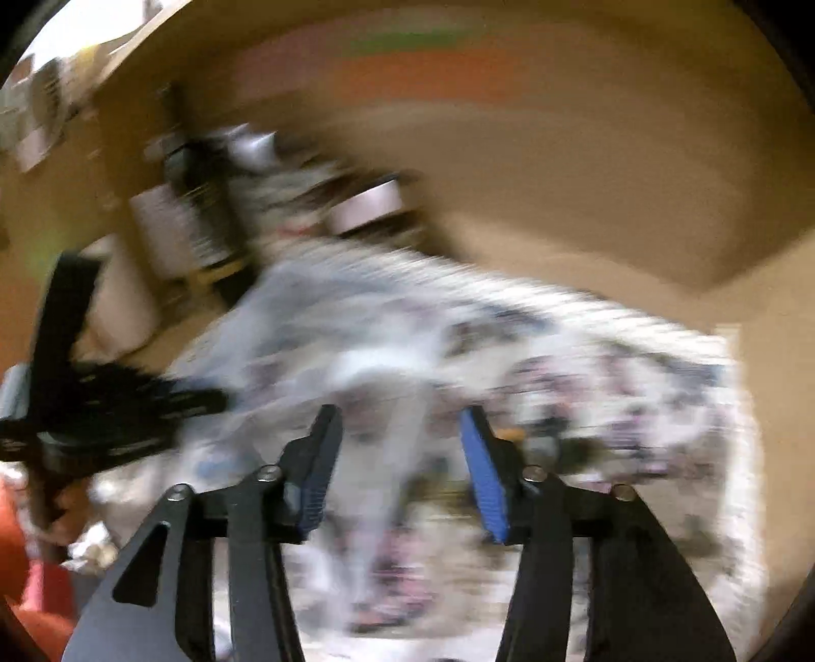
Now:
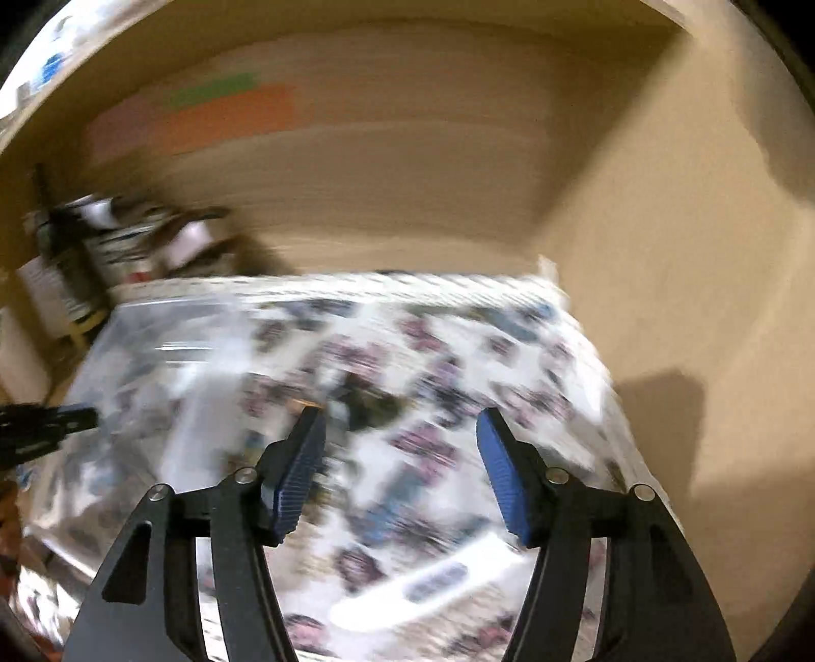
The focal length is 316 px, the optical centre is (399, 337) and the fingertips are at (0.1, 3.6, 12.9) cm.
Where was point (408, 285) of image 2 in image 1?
[603, 313]
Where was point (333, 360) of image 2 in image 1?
[532, 385]
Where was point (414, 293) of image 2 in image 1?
[609, 323]
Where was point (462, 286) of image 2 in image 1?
[653, 328]
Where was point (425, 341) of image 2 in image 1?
[617, 382]
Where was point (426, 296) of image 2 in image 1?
[620, 330]
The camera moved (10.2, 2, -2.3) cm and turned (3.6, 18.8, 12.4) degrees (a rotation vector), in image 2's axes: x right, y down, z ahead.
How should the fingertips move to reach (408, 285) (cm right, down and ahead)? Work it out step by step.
Match in image 1: (603, 313)
Lens distortion: too large to triangulate
Depth by eye ≈ 36.3 cm
Right of the camera = (x − centre x) × depth / focal length = (408 − 399) × 36.3 / 316 = 1.0 cm
Down from the camera = (y − centre y) × depth / focal length = (285 − 337) × 36.3 / 316 = -6.0 cm
Offset = (right, down, depth) − fingertips = (1.0, -6.0, 36.3) − (0.1, 3.6, 12.9) = (0.9, -9.6, 23.4) cm
Between the fingers? no
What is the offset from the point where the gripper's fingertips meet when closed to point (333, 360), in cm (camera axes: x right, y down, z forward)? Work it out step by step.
Match in image 1: (532, 385)
Lens distortion: too large to triangulate
Depth by eye ≈ 30.1 cm
Right of the camera = (x − centre x) × depth / focal length = (333 − 399) × 30.1 / 316 = -6.3 cm
Down from the camera = (y − centre y) × depth / focal length = (360 − 337) × 30.1 / 316 = 2.2 cm
Offset = (right, down, depth) − fingertips = (-6.3, 2.2, 30.1) − (0.1, 3.6, 12.9) = (-6.4, -1.4, 17.2) cm
Between the fingers? no
